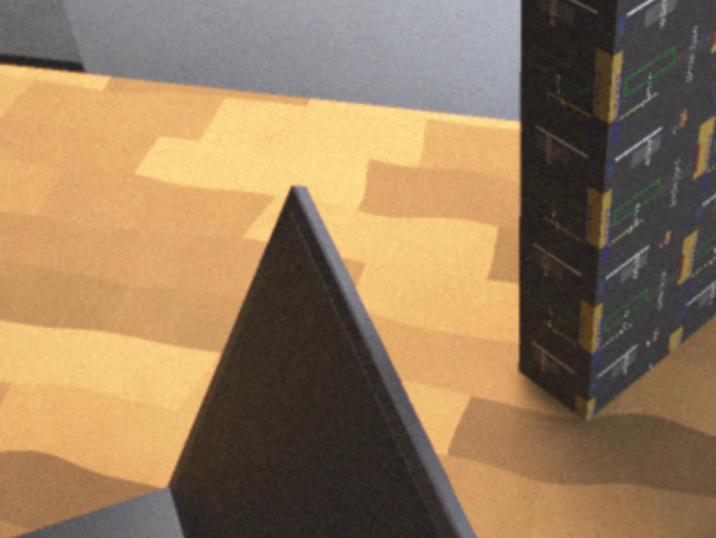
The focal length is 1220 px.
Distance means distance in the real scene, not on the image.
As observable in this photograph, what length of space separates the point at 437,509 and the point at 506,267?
1.200 ft

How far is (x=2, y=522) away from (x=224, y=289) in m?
0.201

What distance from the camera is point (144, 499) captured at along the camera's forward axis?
658mm

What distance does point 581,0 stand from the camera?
0.507 m

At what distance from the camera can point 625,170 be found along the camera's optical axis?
56.4 cm

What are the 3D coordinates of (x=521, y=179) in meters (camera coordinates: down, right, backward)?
(-0.044, 0.082, -0.608)

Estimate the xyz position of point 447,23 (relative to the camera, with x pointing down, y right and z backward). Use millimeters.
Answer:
(-224, 82, -1124)

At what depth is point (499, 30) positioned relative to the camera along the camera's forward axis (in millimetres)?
1113

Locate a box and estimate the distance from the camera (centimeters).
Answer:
(670, 114), 56.6 centimeters

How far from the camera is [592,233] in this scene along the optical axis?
1.916ft

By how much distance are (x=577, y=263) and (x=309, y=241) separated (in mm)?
150

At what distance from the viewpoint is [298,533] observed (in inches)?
20.47

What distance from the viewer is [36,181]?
87.9cm

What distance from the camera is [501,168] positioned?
84.4cm
